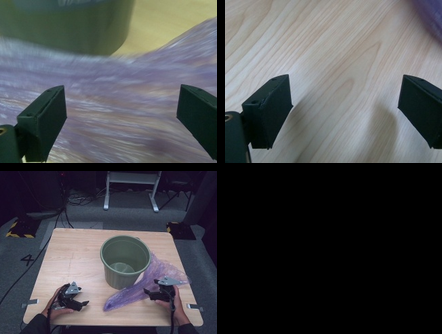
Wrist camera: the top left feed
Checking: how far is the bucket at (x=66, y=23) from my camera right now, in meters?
0.124 m, roughly.

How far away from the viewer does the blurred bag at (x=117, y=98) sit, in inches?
5.4 in from the camera.

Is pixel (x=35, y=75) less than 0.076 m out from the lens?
No.

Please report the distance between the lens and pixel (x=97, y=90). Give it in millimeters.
Around 143 mm.

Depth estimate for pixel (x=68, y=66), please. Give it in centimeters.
The depth is 16.2 cm.

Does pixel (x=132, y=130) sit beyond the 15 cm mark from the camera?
No.

